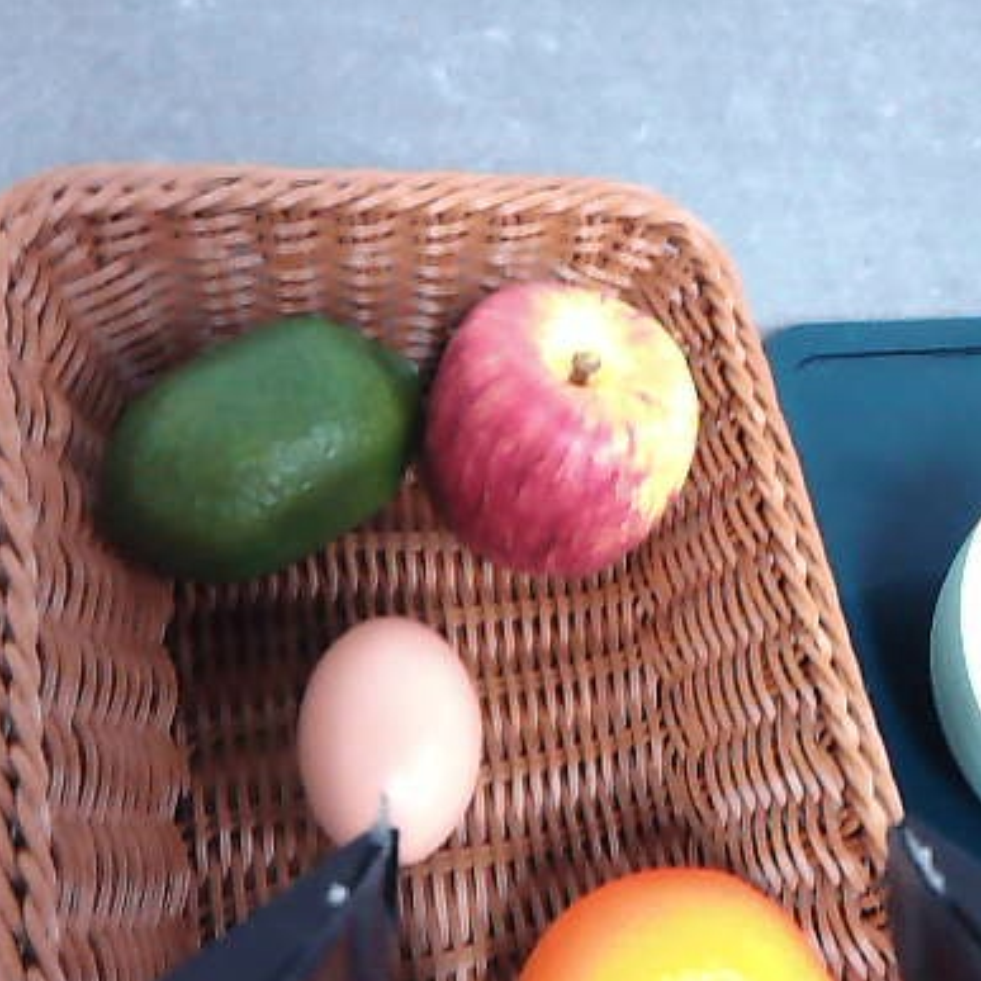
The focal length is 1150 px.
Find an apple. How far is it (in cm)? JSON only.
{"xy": [561, 432], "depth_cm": 27.7}
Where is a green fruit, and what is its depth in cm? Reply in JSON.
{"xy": [275, 442], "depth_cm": 27.0}
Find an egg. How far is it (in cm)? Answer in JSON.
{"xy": [394, 708], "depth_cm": 27.1}
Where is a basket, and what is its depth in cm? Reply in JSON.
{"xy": [675, 698], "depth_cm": 33.0}
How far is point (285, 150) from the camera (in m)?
0.380
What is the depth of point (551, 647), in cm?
33.1
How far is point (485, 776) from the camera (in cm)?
31.1
